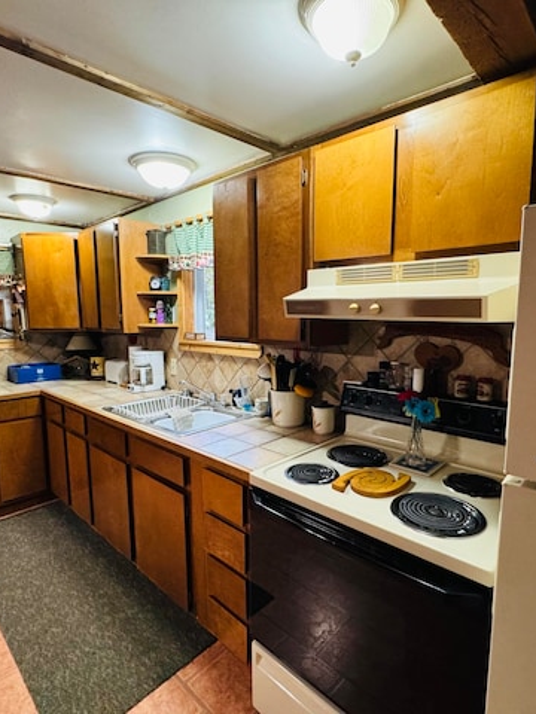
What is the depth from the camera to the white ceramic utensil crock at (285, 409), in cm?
199.7
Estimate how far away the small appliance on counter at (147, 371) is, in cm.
295.7
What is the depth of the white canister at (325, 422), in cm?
187.7
